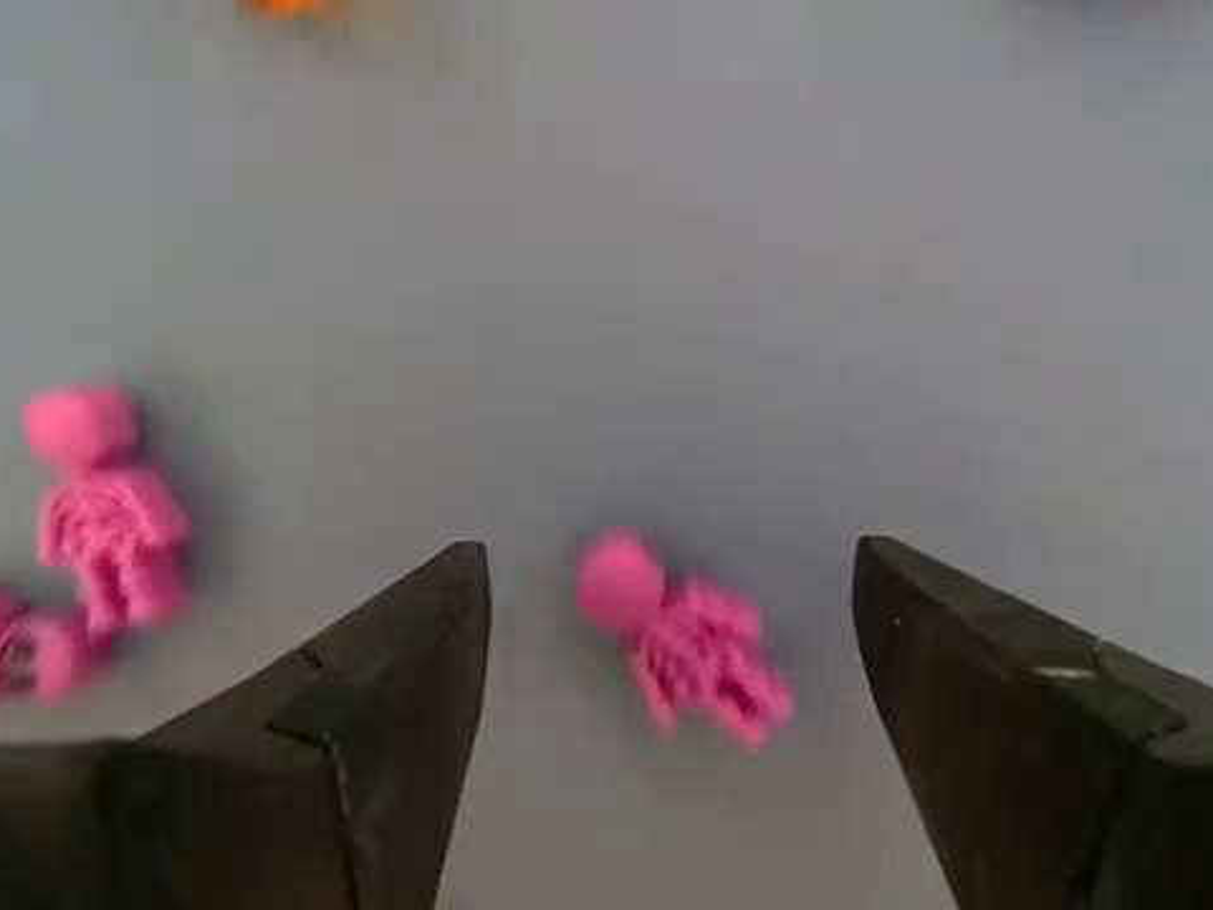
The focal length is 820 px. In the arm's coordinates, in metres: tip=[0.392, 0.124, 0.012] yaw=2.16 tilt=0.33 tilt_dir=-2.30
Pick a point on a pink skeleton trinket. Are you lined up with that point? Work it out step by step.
Pink skeleton trinket: at (678, 640)
Where the gripper would land: (670, 589)
Error right in the picture ~ 0.001 m
Error up in the picture ~ -0.007 m
Picture right, in the arm's axes = (cos(yaw), sin(yaw)) = (cos(2.16), sin(2.16)) = (-0.556, 0.831)
Picture up, in the arm's axes = (-sin(yaw), cos(yaw)) = (-0.831, -0.556)
Move = error right * picture right + error up * picture up = 0.001 * (-0.556, 0.831) + (-0.007) * (-0.831, -0.556) = (0.005, 0.005) m
New position = tip + move = (0.392, 0.124) + (0.005, 0.005) = (0.397, 0.129) m
Length of the move = sqrt(0.005**2 + 0.005**2) = 0.007 m
Lined up (within 0.02 m)? 0.007 < 0.02, so yes
